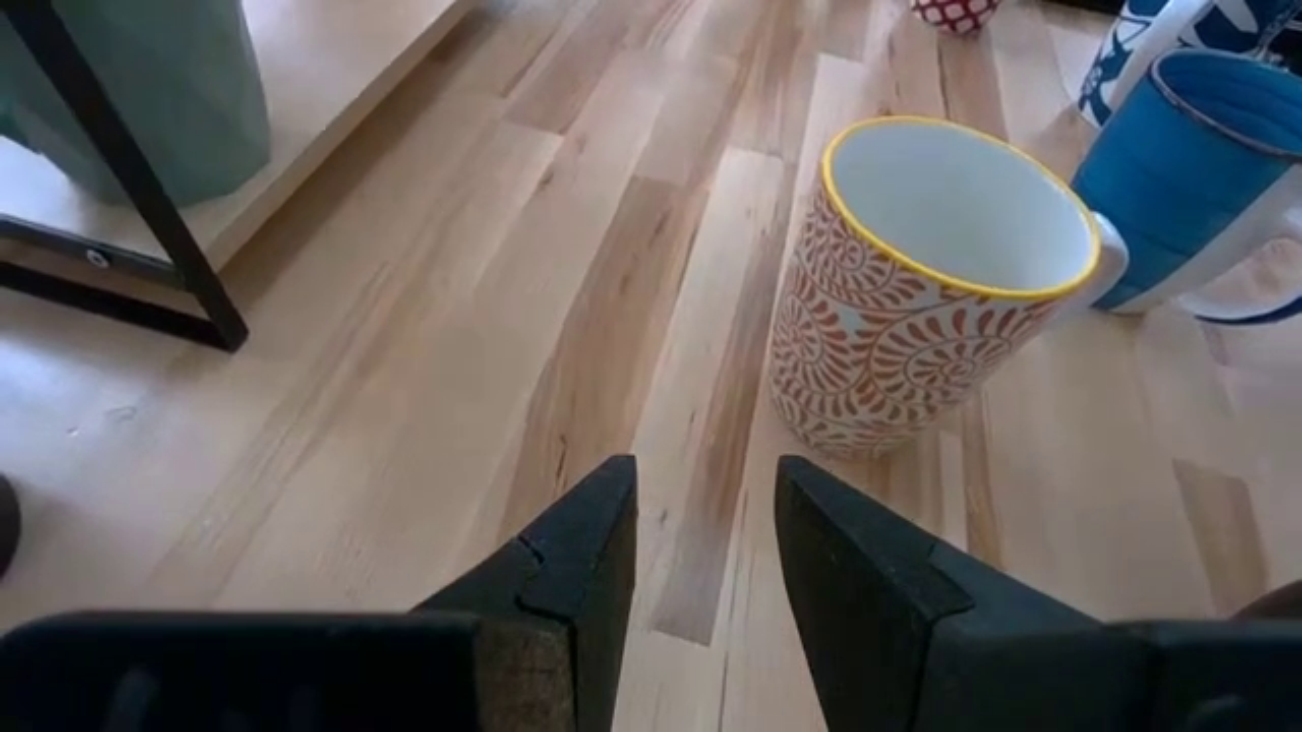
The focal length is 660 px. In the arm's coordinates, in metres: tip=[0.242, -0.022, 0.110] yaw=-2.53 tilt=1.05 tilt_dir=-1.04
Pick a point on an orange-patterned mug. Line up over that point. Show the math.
Orange-patterned mug: pixel (957, 247)
Going straight down, the gripper lands at: (639, 689)
Offset right in the picture ≈ 0.108 m
Offset up in the picture ≈ 0.135 m
Picture right, in the arm's axes = (cos(yaw), sin(yaw)) = (cos(-2.53), sin(-2.53)) = (-0.819, -0.574)
Picture up, in the arm's axes = (-sin(yaw), cos(yaw)) = (0.574, -0.819)
Move = offset right · picture right + offset up · picture up = 0.108 · (-0.819, -0.574) + 0.135 · (0.574, -0.819) = (-0.011, -0.173) m
Goal = tip + move = (0.242, -0.022) + (-0.011, -0.173) = (0.231, -0.195) m
Length of the move = √((-0.011)² + (-0.173)²) = 0.173 m
Already lined up (within 0.02 m)? 0.173 ≥ 0.02, so no
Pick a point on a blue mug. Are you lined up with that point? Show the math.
Blue mug: pixel (1191, 173)
Going straight down, the gripper lands at: (639, 689)
Offset right in the picture ≈ 0.216 m
Offset up in the picture ≈ 0.179 m
Picture right, in the arm's axes = (cos(yaw), sin(yaw)) = (cos(-2.53), sin(-2.53)) = (-0.819, -0.574)
Picture up, in the arm's axes = (-sin(yaw), cos(yaw)) = (0.574, -0.819)
Move = offset right · picture right + offset up · picture up = 0.216 · (-0.819, -0.574) + 0.179 · (0.574, -0.819) = (-0.074, -0.271) m
Goal = tip + move = (0.242, -0.022) + (-0.074, -0.271) = (0.168, -0.293) m
Length of the move = √((-0.074)² + (-0.271)²) = 0.281 m
Lined up (within 0.02 m)? 0.281 ≥ 0.02, so no
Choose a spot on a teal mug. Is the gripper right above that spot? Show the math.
Teal mug: pixel (165, 47)
Going straight down, the gripper lands at: (639, 689)
Offset right in the picture ≈ -0.161 m
Offset up in the picture ≈ 0.151 m
Picture right, in the arm's axes = (cos(yaw), sin(yaw)) = (cos(-2.53), sin(-2.53)) = (-0.819, -0.574)
Picture up, in the arm's axes = (-sin(yaw), cos(yaw)) = (0.574, -0.819)
Move = offset right · picture right + offset up · picture up = -0.161 · (-0.819, -0.574) + 0.151 · (0.574, -0.819) = (0.219, -0.031) m
Goal = tip + move = (0.242, -0.022) + (0.219, -0.031) = (0.461, -0.053) m
Length of the move = √(0.219² + (-0.031)²) = 0.221 m
Lined up (within 0.02 m)? 0.221 ≥ 0.02, so no
